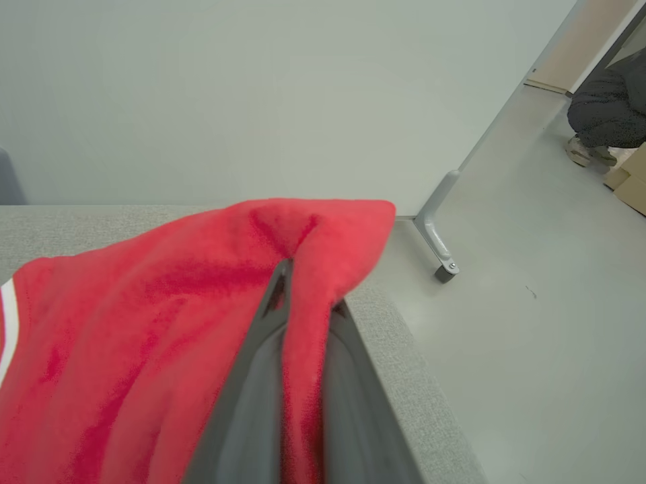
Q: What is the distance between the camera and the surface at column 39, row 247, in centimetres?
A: about 22.8 centimetres
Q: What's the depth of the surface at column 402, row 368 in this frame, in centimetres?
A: about 27.6 centimetres
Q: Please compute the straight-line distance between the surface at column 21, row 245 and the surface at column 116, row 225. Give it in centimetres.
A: about 6.8 centimetres
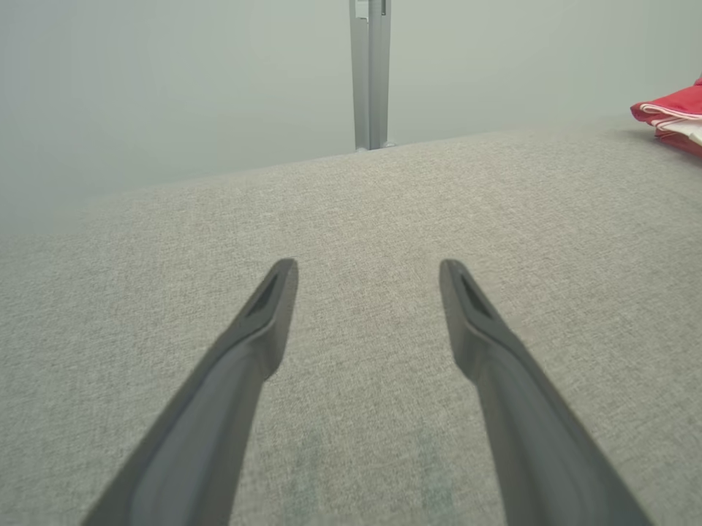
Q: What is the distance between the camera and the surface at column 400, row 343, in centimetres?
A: about 18.5 centimetres
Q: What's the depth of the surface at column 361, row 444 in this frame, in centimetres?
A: about 15.1 centimetres
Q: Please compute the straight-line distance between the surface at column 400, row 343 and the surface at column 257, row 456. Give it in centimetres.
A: about 8.3 centimetres
